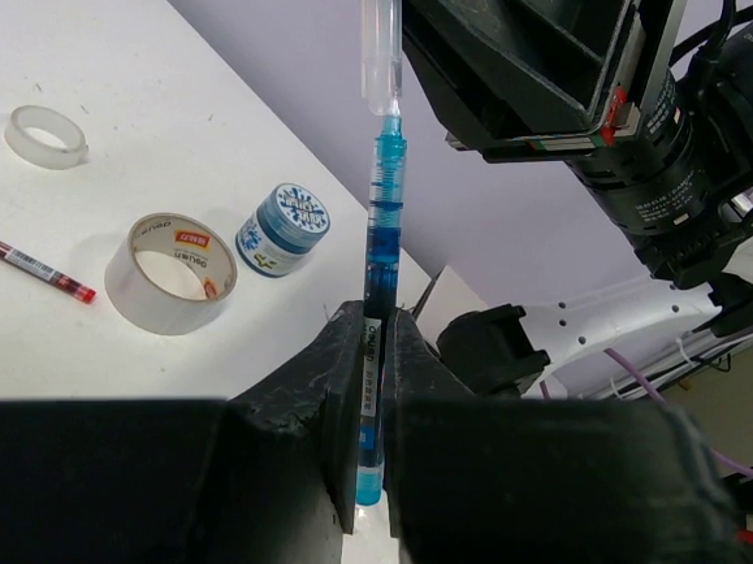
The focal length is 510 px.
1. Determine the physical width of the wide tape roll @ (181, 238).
It's about 8.0 centimetres across.
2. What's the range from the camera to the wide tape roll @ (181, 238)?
About 41.9 centimetres.
